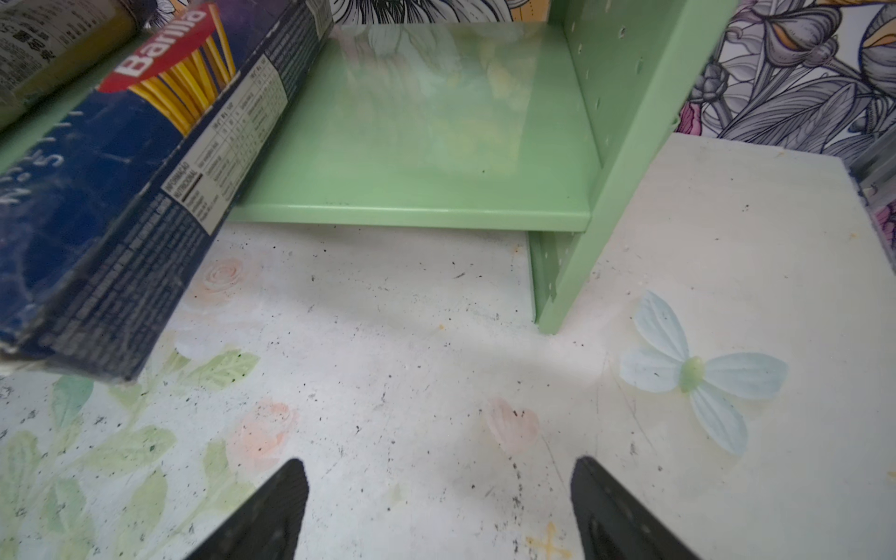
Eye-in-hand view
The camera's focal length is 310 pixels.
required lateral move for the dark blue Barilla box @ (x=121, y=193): left
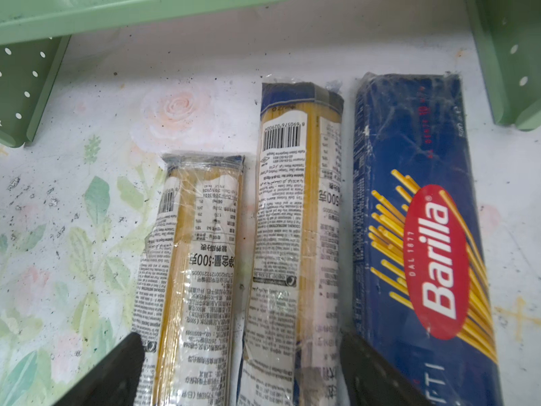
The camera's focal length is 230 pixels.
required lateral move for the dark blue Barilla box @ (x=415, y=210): right
